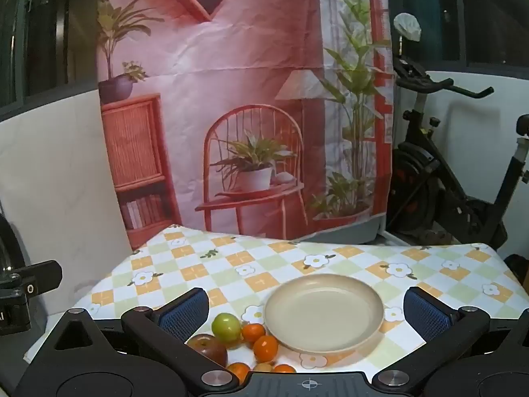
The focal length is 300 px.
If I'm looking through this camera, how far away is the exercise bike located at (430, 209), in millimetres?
1428 mm from the camera.

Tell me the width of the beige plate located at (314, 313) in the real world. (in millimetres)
I'd put it at 195 mm.

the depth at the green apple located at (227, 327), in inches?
The camera is 16.6 in from the green apple located at (227, 327).

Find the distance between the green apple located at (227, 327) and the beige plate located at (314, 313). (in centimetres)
I'd say 15.1 cm.

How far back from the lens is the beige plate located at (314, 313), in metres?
0.493 m, roughly.

